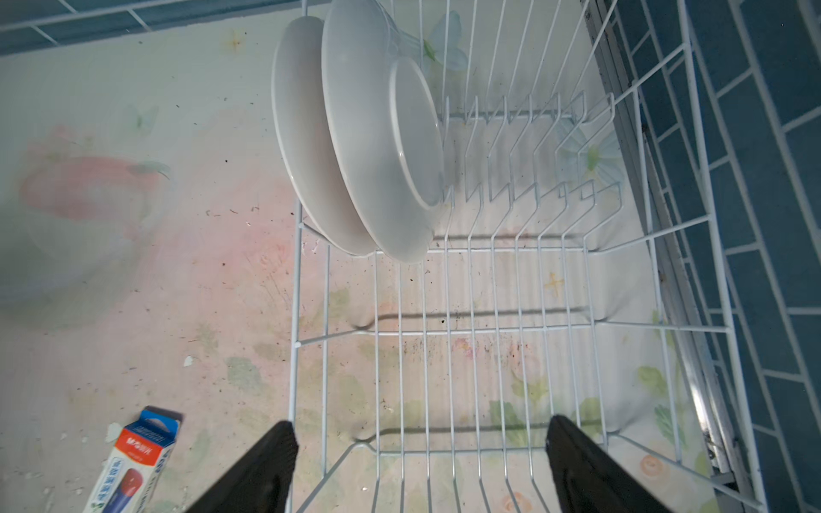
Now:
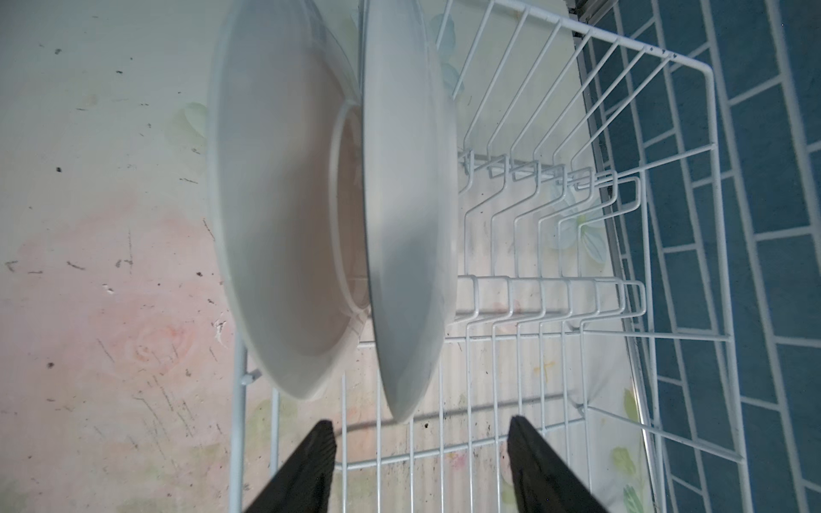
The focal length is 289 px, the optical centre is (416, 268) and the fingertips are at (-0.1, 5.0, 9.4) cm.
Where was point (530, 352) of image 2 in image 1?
[539, 269]
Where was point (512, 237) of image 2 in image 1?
[518, 174]
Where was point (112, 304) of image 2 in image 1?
[250, 231]
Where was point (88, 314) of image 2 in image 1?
[239, 237]
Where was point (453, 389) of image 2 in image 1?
[465, 296]
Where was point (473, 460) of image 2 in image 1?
[484, 353]
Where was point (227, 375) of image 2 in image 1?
[307, 275]
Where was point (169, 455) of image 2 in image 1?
[278, 320]
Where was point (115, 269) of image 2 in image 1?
[251, 212]
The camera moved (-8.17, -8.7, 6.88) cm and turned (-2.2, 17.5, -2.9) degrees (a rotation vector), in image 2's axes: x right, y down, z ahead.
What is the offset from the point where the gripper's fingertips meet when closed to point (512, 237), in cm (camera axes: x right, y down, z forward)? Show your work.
Same point in image 1: (518, 174)
Lens distortion: small
With the camera's turn undone = (518, 174) rotated by (2.2, -17.5, 2.9) degrees = (431, 170)
Shift in x = 431 - 512 = -81 px
Pixels from centre = 431 - 416 = 15 px
Depth = (focal length · move right - pixels from centre · move ahead) / shift = (289 · (-8.17) - 15 · 6.88) / (-81) = (-2361.13 - 103.2) / (-81) = -2464.33 / (-81) = 30.4 cm
Right of the camera ≈ 10.1 cm
Down from the camera ≈ -3.0 cm
From the fingertips = (right, down, depth) - fingertips = (10.1, -3.0, 30.4) - (-0.1, 5.0, 9.4) = (10.2, -8.0, 21.0) cm
Between the fingers? no
